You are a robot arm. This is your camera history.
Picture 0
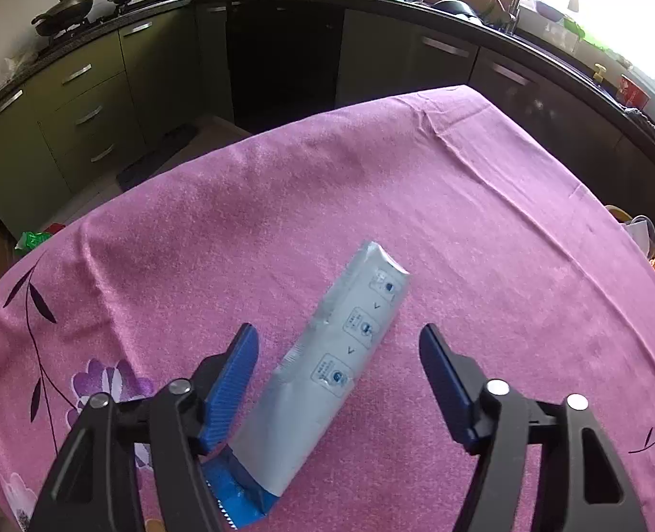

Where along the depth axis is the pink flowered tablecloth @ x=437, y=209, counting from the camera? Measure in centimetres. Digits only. 17.9
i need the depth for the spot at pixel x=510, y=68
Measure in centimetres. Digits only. 46.1
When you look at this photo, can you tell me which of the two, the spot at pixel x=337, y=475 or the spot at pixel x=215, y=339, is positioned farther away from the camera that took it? spot at pixel x=215, y=339
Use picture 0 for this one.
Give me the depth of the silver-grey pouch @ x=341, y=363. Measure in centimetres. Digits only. 9.8
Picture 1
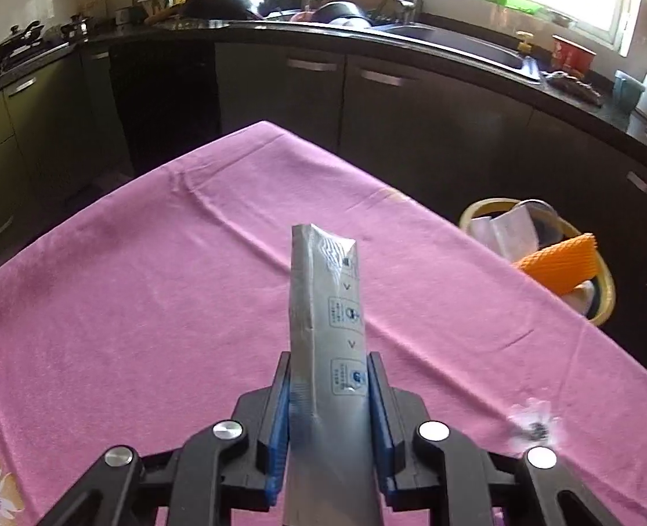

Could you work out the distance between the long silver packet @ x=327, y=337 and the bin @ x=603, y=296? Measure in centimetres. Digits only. 43.3
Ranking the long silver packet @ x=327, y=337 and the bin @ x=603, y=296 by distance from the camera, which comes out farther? bin
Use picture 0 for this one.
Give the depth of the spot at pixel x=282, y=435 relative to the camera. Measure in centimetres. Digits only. 8.3
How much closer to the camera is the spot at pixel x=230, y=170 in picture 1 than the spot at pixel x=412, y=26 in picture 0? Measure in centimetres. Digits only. 17.9
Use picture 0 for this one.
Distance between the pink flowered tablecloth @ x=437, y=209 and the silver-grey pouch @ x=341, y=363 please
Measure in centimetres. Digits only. 12.6
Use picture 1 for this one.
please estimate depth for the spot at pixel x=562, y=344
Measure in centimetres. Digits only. 23.8
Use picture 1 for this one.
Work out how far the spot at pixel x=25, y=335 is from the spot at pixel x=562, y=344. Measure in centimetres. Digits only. 44.1
